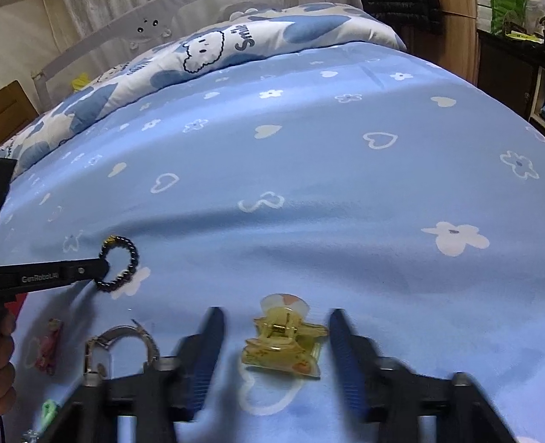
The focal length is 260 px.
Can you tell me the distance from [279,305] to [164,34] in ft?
5.01

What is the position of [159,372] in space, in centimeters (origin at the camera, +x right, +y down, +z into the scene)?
(-3.7, 4.8, 6.9)

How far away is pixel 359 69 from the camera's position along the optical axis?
17.58 inches

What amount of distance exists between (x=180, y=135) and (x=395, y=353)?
0.39 meters

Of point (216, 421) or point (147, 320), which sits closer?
point (216, 421)

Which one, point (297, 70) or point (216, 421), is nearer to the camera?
point (216, 421)

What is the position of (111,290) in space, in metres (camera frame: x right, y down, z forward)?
(-0.134, 0.054, 0.184)

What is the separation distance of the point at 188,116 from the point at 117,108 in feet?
1.70

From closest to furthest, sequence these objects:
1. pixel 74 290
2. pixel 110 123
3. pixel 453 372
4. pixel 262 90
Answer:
pixel 453 372
pixel 74 290
pixel 262 90
pixel 110 123

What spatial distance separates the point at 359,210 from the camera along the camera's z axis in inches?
6.96

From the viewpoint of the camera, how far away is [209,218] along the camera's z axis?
213mm

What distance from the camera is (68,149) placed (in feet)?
2.06

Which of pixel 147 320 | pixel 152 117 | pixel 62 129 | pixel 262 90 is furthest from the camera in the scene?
pixel 62 129

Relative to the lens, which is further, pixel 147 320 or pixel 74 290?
pixel 74 290

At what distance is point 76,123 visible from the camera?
2.339 feet

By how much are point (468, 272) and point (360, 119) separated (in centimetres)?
22.0

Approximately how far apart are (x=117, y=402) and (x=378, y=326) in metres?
0.12

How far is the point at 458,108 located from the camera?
0.26 meters

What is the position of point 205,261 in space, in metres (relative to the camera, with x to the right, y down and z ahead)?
(-0.048, 0.028, 0.180)

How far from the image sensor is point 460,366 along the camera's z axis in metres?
0.09

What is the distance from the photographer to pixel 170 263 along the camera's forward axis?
0.617ft

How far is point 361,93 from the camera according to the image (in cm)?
34.7

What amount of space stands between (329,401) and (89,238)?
0.928ft
